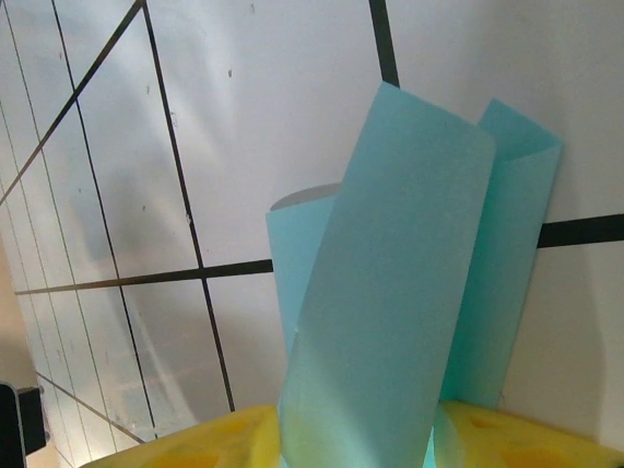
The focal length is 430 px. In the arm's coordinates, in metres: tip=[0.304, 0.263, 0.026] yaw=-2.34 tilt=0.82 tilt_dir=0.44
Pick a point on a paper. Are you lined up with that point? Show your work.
Paper: pixel (384, 295)
Spot straight below the gripper: (355, 426)
Offset right in the image ≈ 0.007 m
Offset up in the image ≈ 0.030 m
Image right, in the arm's axes = (cos(yaw), sin(yaw)) = (cos(-2.34), sin(-2.34)) = (-0.696, -0.718)
Image up, in the arm's axes = (-sin(yaw), cos(yaw)) = (0.718, -0.696)
Move = offset right × image right + offset up × image up = 0.007 × (-0.696, -0.718) + 0.030 × (0.718, -0.696) = (0.017, -0.026) m
New position = tip + move = (0.304, 0.263) + (0.017, -0.026) = (0.321, 0.237) m
Distance to move = √(0.017² + (-0.026)²) = 0.031 m
Lined up (within 0.02 m)? 0.031 ≥ 0.02, so no
